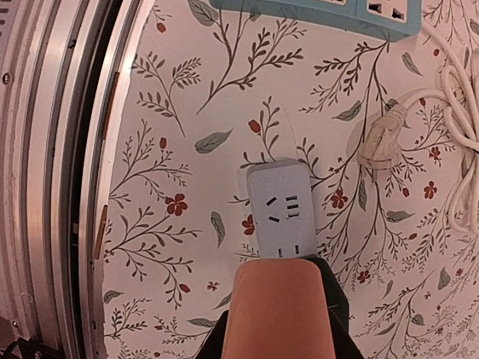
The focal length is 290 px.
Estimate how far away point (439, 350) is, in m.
0.32
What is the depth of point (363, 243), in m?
0.25
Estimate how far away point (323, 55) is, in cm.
20.9
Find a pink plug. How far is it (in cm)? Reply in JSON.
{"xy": [383, 141], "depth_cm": 19.8}
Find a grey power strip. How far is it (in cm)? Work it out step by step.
Position in the image: (281, 209)
Edges: (251, 212), (313, 205)
Apparent size = sqrt((313 - 251)^2 + (212 - 205)^2) = 62 px
Actual size ≈ 4.4 cm
Distance from the camera = focal length * actual size / apparent size = 290 * 4.4 / 62 = 20.6 cm
